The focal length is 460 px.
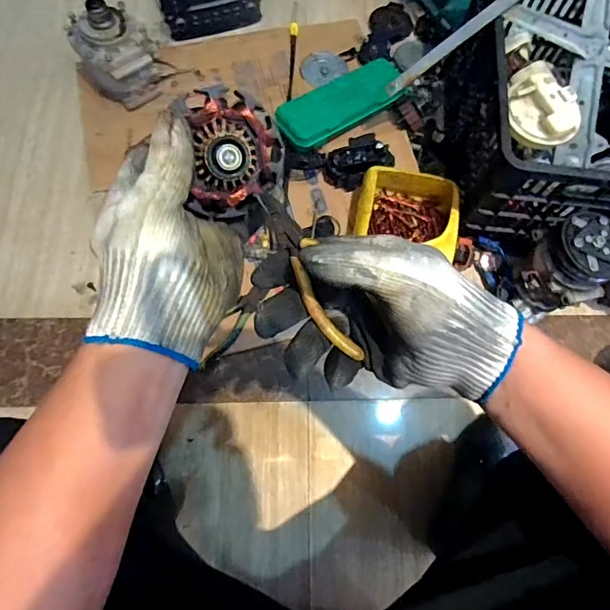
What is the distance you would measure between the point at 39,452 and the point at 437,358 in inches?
8.25

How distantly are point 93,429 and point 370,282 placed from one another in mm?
159

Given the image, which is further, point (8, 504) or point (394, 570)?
point (394, 570)

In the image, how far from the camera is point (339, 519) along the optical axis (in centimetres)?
72.8

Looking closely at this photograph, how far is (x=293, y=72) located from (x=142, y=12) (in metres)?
0.383

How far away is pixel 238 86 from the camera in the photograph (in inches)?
38.09

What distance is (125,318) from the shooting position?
24.2cm

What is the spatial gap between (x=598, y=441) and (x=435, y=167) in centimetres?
77.9

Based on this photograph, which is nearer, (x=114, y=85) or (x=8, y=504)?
(x=8, y=504)

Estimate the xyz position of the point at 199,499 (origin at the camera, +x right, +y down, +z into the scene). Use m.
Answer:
(-0.162, 0.304, 0.735)

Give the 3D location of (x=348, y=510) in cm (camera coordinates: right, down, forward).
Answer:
(7.2, 32.8, 73.3)

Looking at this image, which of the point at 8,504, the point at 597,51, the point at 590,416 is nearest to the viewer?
the point at 8,504

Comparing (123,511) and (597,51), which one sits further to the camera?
(597,51)

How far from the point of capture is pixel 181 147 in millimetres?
261

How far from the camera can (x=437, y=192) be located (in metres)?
0.817

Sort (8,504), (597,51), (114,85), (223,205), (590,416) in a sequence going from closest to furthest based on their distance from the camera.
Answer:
(8,504), (590,416), (223,205), (597,51), (114,85)

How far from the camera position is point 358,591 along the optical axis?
69.9 cm

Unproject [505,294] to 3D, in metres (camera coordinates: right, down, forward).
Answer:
(0.370, -0.020, 0.814)

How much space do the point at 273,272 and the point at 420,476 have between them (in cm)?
58.8

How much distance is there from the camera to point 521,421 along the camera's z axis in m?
0.266

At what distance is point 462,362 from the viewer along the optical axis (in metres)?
0.256

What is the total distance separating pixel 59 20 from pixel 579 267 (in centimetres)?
117.6

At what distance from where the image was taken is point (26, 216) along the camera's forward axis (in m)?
0.903
